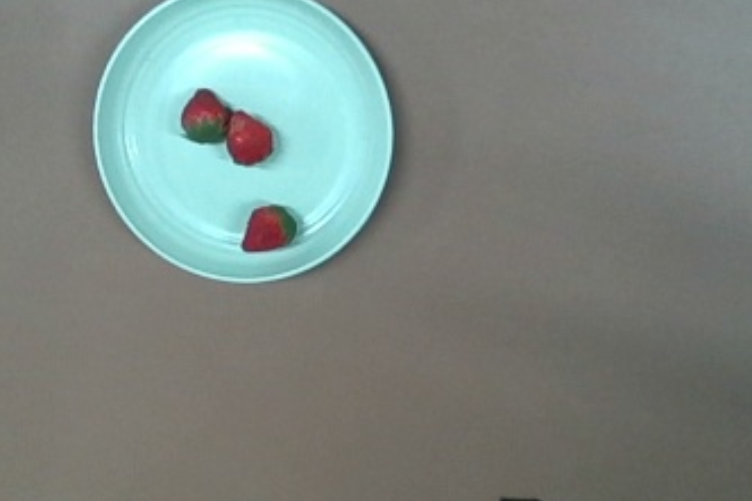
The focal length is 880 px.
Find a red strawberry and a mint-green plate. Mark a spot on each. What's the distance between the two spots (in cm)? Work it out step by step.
Red strawberry: pixel (270, 230), depth ~ 58.6 cm
Mint-green plate: pixel (275, 53), depth ~ 58.6 cm
Offset across the image ~ 11.8 cm
Depth offset = 58.6 - 58.6 = 0.0 cm
Distance = sqrt(offset across the image**2 + depth offset**2) = sqrt(11.8**2 + 0.0**2) = 11.8 cm
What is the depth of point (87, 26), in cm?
59.6
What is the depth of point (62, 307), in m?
0.643
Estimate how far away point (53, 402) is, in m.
0.661
